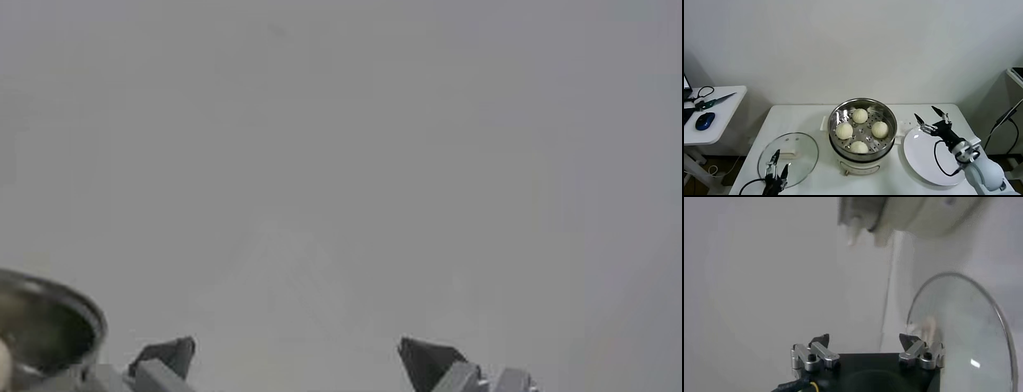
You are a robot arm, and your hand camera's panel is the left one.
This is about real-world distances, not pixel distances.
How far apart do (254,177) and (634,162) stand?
32.3 centimetres

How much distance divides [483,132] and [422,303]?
15.6 centimetres

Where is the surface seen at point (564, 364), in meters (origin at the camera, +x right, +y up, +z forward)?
(0.179, -0.138, 0.455)

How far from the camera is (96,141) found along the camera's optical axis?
0.590m

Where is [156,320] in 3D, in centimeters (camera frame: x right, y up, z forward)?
(-20.2, -13.6, 56.6)

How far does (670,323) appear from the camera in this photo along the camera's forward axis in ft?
1.425

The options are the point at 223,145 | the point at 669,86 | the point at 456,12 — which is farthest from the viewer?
the point at 223,145

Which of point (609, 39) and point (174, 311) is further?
point (174, 311)

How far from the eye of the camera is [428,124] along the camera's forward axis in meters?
0.486

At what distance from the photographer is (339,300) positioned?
0.509 metres

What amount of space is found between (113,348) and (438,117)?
1.407 ft

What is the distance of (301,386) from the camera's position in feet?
1.703

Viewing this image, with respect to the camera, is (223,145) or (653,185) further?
(223,145)

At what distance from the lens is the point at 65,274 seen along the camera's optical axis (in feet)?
1.971

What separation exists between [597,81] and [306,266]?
28.8 centimetres

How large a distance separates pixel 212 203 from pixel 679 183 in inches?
15.77

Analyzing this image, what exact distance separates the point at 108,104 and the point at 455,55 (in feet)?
1.223

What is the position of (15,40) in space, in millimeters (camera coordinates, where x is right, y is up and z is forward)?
(-397, 191, 622)

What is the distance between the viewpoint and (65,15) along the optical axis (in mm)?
603

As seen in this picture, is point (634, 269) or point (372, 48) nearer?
point (634, 269)

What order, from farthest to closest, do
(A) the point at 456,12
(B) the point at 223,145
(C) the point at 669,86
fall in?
(B) the point at 223,145 > (A) the point at 456,12 > (C) the point at 669,86

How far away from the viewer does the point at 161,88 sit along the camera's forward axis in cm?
56.9

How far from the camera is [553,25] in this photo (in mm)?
461
